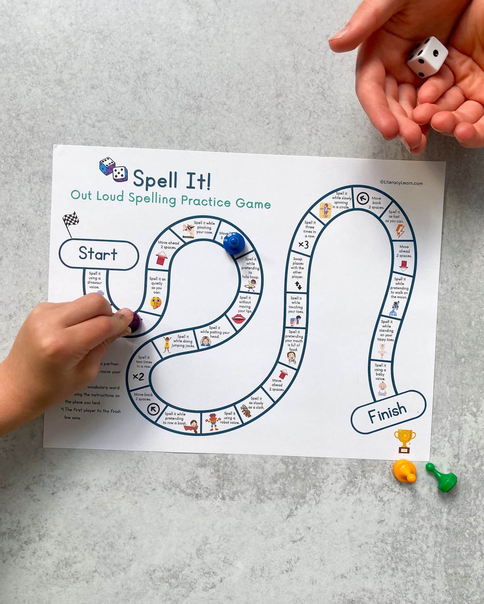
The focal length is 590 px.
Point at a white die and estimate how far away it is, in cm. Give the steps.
Location: (428, 57)
Edges: (413, 71), (442, 44)
Apparent size = sqrt((442 - 413)**2 + (71 - 44)**2) = 40 px
Real size ~ 2.4 cm
Distance from the camera = focal length * real size / apparent size = 590 * 2.4 / 40 = 35.4 cm
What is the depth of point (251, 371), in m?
0.393
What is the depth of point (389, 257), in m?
0.391
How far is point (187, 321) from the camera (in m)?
0.392
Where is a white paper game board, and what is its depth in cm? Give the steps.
Location: (255, 305)
Edges: (50, 269), (433, 330)
Apparent size = sqrt((433 - 50)**2 + (330 - 269)**2) = 388 px
Real size ~ 25.8 cm
Distance from the camera = focal length * real size / apparent size = 590 * 25.8 / 388 = 39.2 cm
